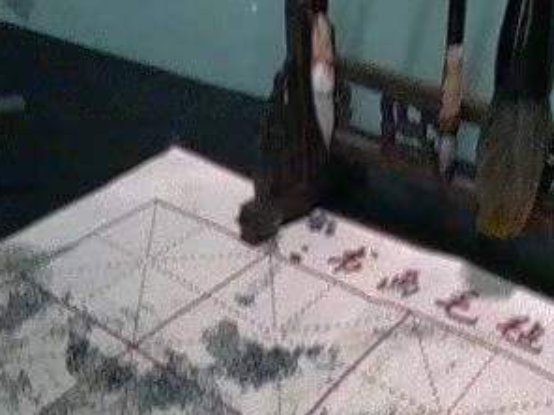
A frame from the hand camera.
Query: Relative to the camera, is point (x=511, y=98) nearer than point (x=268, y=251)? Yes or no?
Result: yes
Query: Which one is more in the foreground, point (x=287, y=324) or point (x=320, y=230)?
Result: point (x=287, y=324)
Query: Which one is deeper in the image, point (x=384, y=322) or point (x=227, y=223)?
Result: point (x=227, y=223)
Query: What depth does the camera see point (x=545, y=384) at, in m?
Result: around 0.32 metres
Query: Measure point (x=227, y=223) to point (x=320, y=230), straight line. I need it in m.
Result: around 0.06 metres
